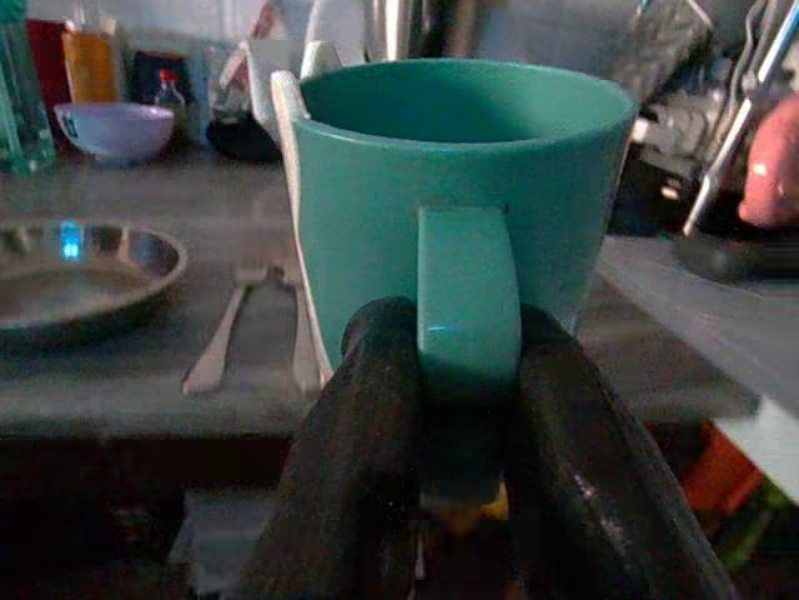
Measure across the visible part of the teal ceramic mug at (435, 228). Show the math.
Actual size ≈ 6.8 cm
Endpoints: (293, 213), (598, 246)
Size in pixels = √((598 - 293)² + (246 - 213)²) = 307 px
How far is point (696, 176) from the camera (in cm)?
62.5
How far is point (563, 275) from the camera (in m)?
0.11
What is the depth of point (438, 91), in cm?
15.8
